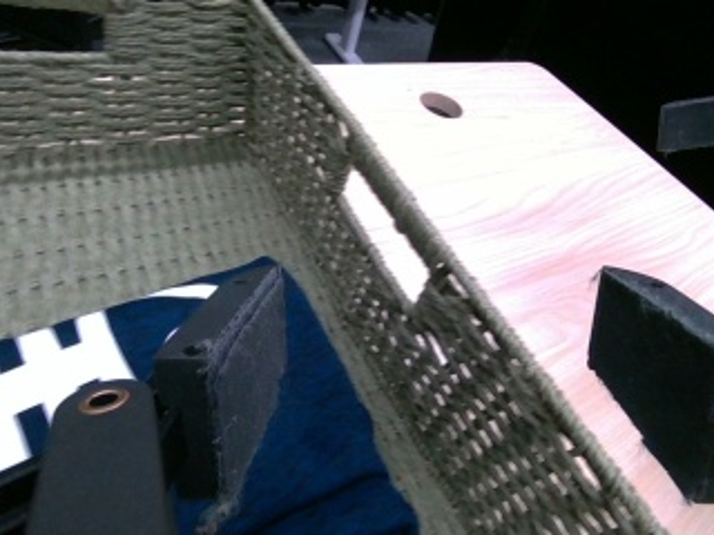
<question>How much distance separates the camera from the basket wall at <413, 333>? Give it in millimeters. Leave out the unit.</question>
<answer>235</answer>
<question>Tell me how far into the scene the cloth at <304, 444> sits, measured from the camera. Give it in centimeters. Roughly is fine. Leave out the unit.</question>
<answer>21</answer>
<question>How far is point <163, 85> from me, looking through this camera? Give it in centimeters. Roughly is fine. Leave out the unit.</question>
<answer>34</answer>
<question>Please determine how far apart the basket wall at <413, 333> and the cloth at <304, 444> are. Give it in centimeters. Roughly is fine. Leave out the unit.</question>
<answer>7</answer>
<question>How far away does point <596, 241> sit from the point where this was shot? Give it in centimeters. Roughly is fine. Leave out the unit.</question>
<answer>43</answer>
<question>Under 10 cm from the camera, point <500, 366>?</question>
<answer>no</answer>
